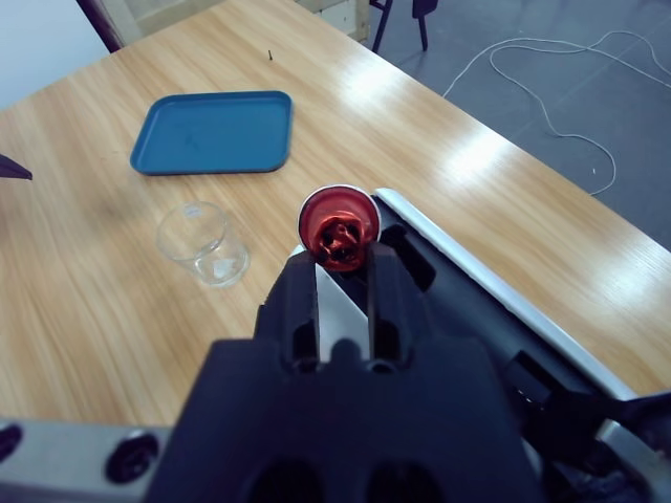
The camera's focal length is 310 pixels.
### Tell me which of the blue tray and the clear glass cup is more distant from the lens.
The blue tray

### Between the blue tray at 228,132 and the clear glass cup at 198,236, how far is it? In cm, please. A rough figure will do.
Approximately 19 centimeters

